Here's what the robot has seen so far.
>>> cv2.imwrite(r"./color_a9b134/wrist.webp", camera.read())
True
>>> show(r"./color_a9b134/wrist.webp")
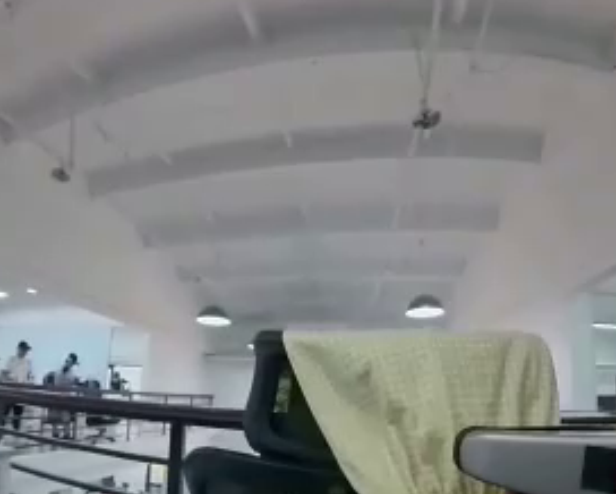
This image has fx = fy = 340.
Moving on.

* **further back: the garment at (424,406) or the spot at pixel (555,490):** the garment at (424,406)
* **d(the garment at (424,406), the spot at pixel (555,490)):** 10 cm
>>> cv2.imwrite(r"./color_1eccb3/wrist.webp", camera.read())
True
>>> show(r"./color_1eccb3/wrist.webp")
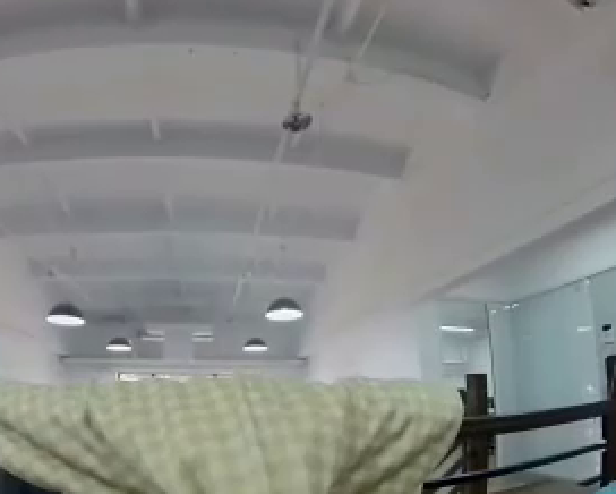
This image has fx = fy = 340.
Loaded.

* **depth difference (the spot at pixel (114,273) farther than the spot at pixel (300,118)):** 245 cm
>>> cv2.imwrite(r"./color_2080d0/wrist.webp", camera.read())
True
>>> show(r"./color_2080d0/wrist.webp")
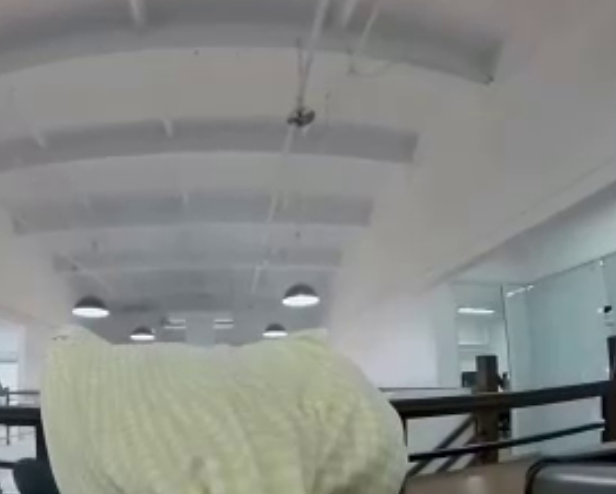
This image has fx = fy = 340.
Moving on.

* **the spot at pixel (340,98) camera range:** 335 cm
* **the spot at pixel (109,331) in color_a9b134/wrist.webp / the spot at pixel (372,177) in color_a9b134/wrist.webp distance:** 464 cm
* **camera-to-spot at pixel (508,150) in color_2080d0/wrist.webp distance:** 288 cm
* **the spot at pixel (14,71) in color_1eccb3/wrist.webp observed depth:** 221 cm
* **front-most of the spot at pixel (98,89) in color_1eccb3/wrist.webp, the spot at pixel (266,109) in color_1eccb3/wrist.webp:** the spot at pixel (98,89) in color_1eccb3/wrist.webp
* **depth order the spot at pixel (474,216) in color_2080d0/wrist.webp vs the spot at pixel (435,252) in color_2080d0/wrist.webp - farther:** the spot at pixel (435,252) in color_2080d0/wrist.webp
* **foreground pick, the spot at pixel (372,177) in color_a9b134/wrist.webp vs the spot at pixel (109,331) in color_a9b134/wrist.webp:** the spot at pixel (372,177) in color_a9b134/wrist.webp
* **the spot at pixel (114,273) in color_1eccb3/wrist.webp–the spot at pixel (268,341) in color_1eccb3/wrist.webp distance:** 298 cm
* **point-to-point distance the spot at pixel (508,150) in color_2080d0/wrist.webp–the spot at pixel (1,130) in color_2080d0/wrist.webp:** 472 cm
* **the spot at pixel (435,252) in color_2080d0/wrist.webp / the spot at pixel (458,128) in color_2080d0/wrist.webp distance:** 134 cm
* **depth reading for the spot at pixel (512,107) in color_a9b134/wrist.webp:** 315 cm
